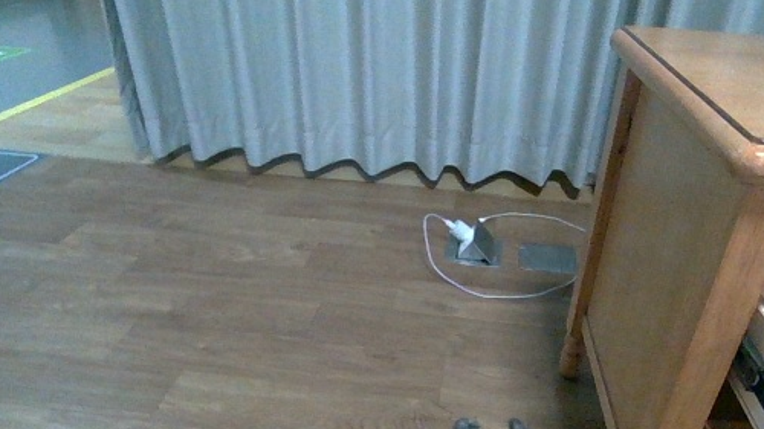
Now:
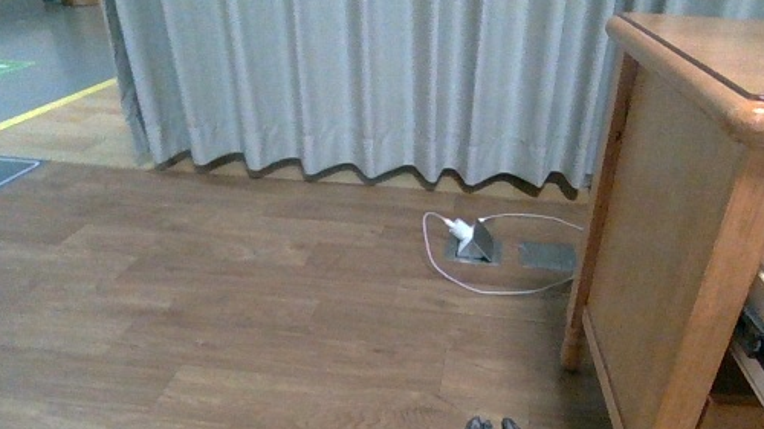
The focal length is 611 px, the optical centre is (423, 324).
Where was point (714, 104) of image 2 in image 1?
[717, 143]
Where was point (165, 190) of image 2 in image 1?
[165, 186]
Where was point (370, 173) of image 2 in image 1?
[371, 169]
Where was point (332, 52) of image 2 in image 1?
[333, 49]
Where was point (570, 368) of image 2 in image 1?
[569, 376]
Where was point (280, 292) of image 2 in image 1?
[280, 294]
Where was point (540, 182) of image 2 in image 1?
[541, 180]
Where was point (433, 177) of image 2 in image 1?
[434, 175]
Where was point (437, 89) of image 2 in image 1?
[439, 87]
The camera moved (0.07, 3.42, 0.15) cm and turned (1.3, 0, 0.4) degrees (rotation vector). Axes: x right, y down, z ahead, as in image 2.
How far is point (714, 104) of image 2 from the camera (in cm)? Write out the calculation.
Same point in image 1: (717, 143)
Lens distortion: small
Without the rotation = (717, 143) rotated by (-1.3, 0, -0.4) degrees = (714, 156)
Disparity in y = 156 − 104 = 52 px
Pixels from centre = 156 − 324 = -168 px
Depth = (focal length × move down − pixels from centre × move ahead) / disparity = (611 × 3.42 − (-168) × 0.15) / 52 = (2089.62 − (-25.2)) / 52 = 2114.82 / 52 = 40.7 cm
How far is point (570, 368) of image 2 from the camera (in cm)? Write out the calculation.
Same point in image 1: (569, 376)
Lens distortion: small
Without the rotation = (569, 376) rotated by (-1.3, 0, -0.4) degrees = (570, 389)
Disparity in y = 389 − 368 = 21 px
Pixels from centre = 389 − 324 = 65 px
Depth = (focal length × move down − pixels from centre × move ahead) / disparity = (611 × 3.42 − 65 × 0.15) / 21 = (2089.62 − 9.75) / 21 = 2079.87 / 21 = 99.0 cm
